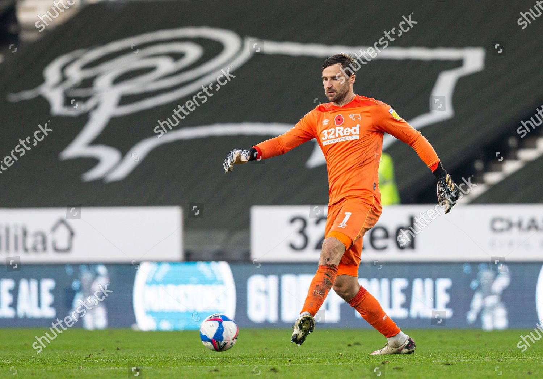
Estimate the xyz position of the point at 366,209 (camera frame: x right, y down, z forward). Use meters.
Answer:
(0.68, 0.14, 10.06)

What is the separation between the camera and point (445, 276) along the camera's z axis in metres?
19.5

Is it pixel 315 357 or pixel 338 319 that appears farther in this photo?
pixel 338 319

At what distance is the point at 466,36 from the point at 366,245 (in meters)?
8.07

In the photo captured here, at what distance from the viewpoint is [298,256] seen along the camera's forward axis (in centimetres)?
2025

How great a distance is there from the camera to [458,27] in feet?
88.3

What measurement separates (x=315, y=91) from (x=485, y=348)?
14.2 m

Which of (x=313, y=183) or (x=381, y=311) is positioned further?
(x=313, y=183)

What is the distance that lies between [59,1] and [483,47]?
990 cm

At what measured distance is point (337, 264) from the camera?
378 inches

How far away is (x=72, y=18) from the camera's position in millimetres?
29469

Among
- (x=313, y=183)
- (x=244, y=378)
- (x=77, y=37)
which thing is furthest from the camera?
(x=77, y=37)

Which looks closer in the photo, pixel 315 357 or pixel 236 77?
pixel 315 357

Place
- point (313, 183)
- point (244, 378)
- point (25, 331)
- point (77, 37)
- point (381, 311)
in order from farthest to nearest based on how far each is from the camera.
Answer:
point (77, 37)
point (313, 183)
point (25, 331)
point (381, 311)
point (244, 378)

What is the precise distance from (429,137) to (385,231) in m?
5.09

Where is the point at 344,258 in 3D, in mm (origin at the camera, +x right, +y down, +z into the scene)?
(529, 502, 10234)

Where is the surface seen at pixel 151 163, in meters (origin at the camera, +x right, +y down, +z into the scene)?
(-2.20, -0.47, 25.69)

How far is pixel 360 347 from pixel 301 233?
7.04 m

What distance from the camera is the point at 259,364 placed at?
32.3ft

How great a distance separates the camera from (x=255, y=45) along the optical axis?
1099 inches

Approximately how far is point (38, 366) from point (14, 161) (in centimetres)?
1657

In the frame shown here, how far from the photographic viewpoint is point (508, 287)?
19.2 meters

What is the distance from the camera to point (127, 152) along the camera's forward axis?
2611cm
